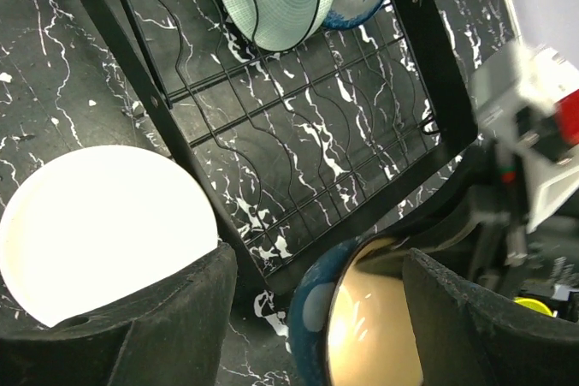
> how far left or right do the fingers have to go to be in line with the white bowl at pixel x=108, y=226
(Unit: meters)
0.130 meters left
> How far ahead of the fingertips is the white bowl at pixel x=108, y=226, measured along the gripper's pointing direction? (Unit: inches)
about 2.1 inches
